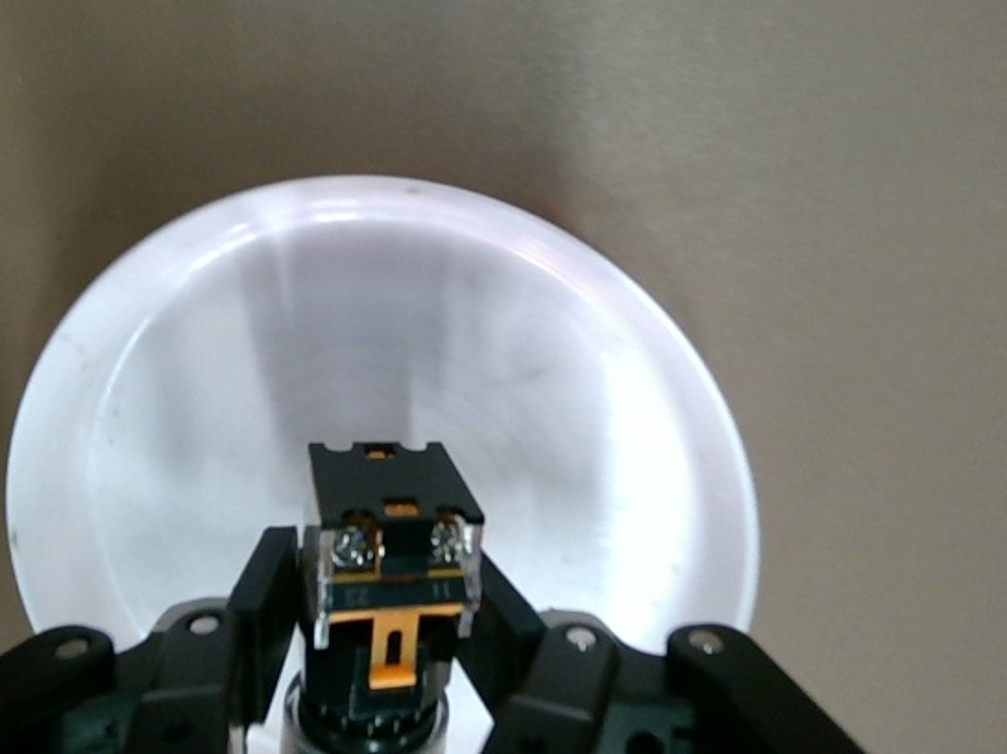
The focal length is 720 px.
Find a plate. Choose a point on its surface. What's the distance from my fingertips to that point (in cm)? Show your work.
Where the fingertips would meet: at (382, 574), depth ≈ 16.4 cm
Plate: at (337, 311), depth ≈ 18.1 cm
Ahead = object depth − fingertip depth = 18.1 − 16.4 = 1.7 cm
Right of the fingertips ≈ -1.3 cm
Down from the fingertips ≈ -6.0 cm
Straight-line distance = √(ahead² + right² + down²) = √(1.7² + (-1.3)² + (-6.0)²) = 6.4 cm
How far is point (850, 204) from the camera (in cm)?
16.9
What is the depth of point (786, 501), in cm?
18.6
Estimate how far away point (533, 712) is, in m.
0.09
